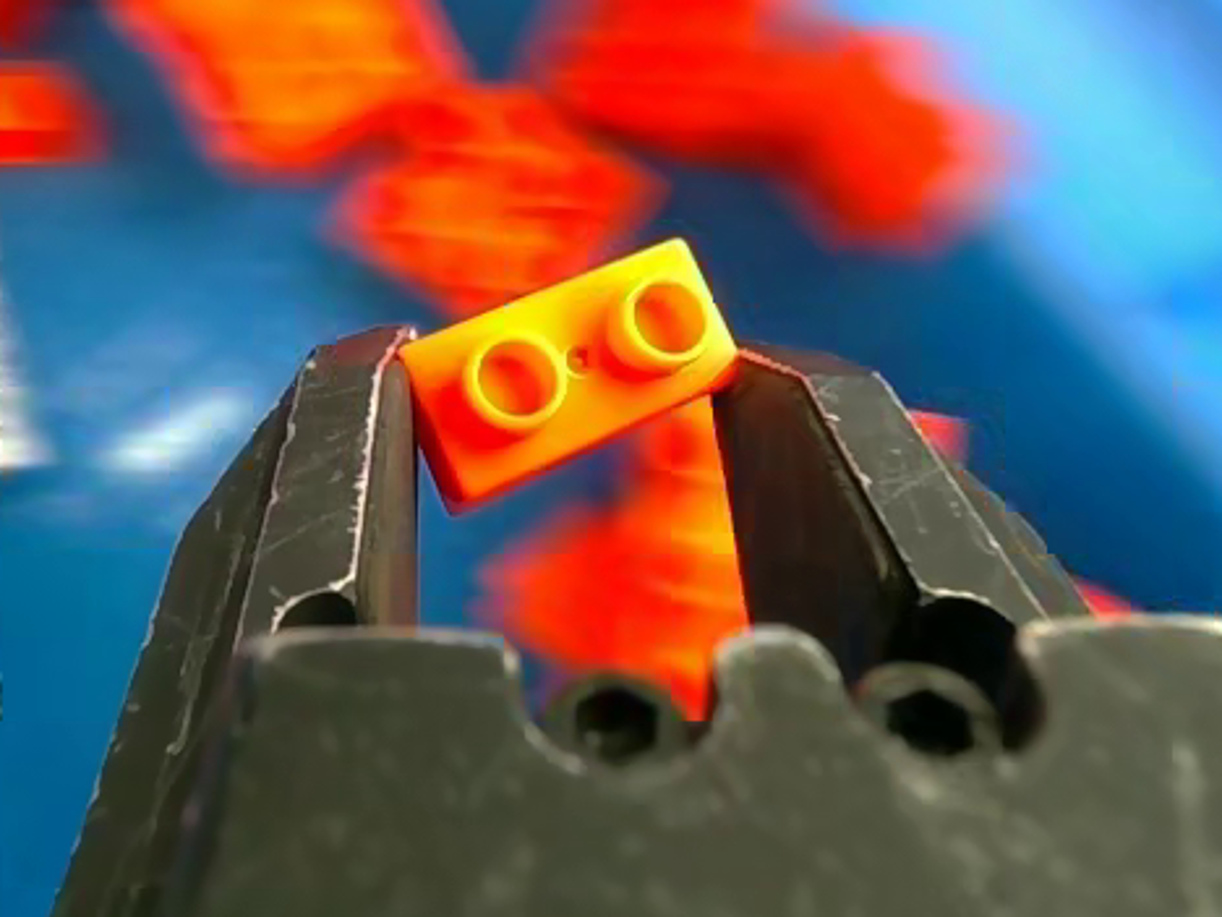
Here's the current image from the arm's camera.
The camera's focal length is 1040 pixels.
i wonder if the orange toy brick is wider than 1.1 inches
Reply YES or NO. NO.
Estimate the distance between the camera and the orange toy brick. Roughly is fine. Use a full sentence. The distance from the camera to the orange toy brick is 4 inches.
